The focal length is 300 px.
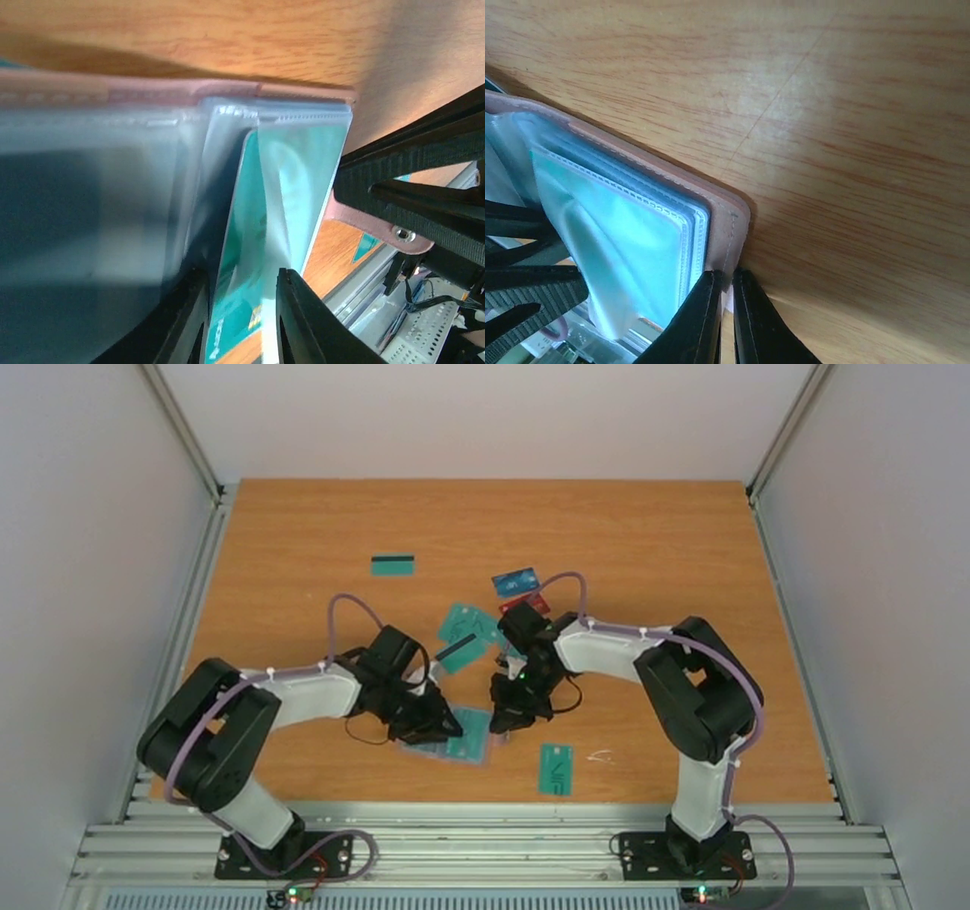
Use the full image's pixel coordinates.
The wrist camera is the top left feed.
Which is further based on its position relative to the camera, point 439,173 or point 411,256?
point 411,256

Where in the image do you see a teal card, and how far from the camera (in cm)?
[258, 250], 10.5 cm

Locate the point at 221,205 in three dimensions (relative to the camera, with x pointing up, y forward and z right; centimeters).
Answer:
(-0.7, 8.4, -0.5)

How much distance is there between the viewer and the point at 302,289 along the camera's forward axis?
7.6 cm

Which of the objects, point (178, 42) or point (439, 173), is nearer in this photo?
point (178, 42)

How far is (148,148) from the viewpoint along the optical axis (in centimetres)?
6.3

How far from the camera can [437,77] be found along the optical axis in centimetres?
17.7

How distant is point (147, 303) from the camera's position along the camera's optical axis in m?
0.084

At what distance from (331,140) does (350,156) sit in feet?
0.073

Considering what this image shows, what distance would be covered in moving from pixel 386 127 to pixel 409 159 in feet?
0.200

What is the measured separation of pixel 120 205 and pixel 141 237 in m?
0.011

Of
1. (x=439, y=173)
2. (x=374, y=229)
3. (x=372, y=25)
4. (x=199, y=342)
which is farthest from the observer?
(x=439, y=173)

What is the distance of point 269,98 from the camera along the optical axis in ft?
0.286

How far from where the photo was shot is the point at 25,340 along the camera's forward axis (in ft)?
0.210

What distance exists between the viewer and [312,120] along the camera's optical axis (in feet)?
0.318

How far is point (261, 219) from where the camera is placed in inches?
3.86

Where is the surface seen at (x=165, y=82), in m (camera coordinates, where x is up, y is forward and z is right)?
(0.021, 0.063, -0.016)

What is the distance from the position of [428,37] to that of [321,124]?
3.65 inches
